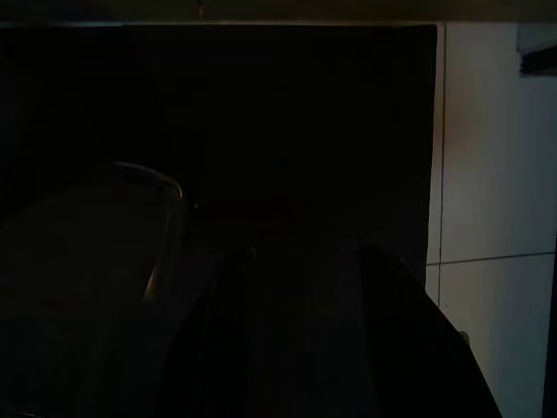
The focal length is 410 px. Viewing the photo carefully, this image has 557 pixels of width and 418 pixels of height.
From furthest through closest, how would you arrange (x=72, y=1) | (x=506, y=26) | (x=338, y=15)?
(x=506, y=26) > (x=338, y=15) > (x=72, y=1)

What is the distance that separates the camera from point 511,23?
0.624 m

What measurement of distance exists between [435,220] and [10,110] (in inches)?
24.84

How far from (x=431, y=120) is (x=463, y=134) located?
6.8cm

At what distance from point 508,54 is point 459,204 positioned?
0.247 metres

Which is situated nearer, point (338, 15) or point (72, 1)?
point (72, 1)

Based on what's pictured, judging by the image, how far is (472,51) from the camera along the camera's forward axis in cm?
63.1

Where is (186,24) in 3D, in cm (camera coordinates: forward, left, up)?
(54.0, 12.3, 24.5)

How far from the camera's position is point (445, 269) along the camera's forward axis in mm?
681

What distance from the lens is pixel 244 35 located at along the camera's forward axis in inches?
21.80

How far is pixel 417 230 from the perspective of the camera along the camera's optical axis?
64.2 centimetres

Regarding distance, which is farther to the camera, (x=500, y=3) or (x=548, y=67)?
(x=548, y=67)

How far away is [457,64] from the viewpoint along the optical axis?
2.063 feet

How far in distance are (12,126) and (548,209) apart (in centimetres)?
82.7

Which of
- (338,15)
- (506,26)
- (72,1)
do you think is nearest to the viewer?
(72,1)

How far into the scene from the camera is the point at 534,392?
0.748 m

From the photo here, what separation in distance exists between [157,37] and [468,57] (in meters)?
0.463

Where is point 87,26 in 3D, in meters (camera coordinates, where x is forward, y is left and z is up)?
(0.523, 0.247, 0.236)

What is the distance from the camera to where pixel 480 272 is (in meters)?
0.693

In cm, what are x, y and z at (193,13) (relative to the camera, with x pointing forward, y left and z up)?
(48.8, 10.3, 23.5)

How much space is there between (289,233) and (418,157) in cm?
22.8

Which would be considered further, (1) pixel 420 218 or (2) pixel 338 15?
(1) pixel 420 218

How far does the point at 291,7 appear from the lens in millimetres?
485
